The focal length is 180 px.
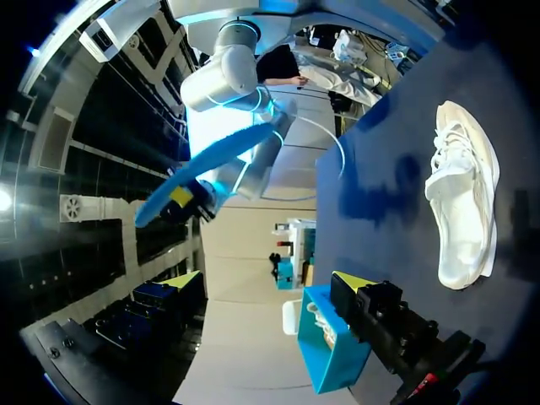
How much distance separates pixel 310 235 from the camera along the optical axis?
1983 millimetres

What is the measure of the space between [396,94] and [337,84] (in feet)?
3.757

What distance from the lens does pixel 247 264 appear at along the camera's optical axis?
8.272 feet

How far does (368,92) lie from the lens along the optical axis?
115.6cm

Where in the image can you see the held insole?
(214, 164)

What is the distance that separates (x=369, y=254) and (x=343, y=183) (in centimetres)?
32.3

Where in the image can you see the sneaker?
(464, 202)

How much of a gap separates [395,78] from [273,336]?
11.007ft

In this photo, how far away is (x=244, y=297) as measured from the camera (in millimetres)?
2627

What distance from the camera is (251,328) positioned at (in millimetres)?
2175

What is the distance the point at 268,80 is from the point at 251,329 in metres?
3.034

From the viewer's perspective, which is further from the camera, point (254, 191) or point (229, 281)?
point (229, 281)

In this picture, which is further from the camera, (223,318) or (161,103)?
(161,103)

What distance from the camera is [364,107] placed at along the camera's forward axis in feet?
4.966

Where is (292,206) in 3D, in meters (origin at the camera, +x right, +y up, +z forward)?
(0.316, 0.005, 2.322)

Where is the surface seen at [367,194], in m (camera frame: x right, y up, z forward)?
(0.318, 0.039, 0.508)

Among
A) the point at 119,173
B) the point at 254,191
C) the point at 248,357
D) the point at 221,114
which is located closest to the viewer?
the point at 254,191

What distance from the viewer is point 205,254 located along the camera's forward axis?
2441mm

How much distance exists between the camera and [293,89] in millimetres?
2038
